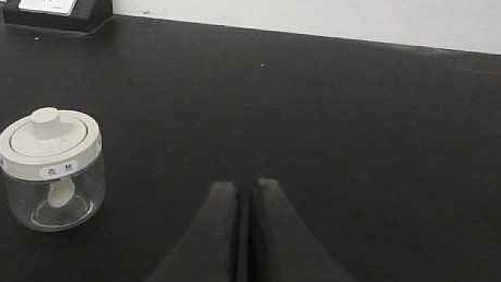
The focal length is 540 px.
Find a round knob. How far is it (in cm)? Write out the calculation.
Position in the image: (45, 119)
Edge pixels: (43, 108), (49, 138)
Size in the image = √((49 − 43)² + (138 − 108)²) = 31 px
Real size ≈ 2.6 cm
Distance from the camera = focal length × real size / size in the image = 540 × 2.6 / 31 = 45.3 cm
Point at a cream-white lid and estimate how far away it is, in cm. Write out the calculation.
Position in the image: (50, 144)
Edge pixels: (44, 108), (53, 178)
Size in the image = √((53 − 44)² + (178 − 108)²) = 71 px
Real size ≈ 5.9 cm
Distance from the camera = focal length × real size / size in the image = 540 × 5.9 / 71 = 44.9 cm
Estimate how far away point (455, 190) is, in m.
0.536
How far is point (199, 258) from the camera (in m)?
0.084
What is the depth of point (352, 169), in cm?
55.9
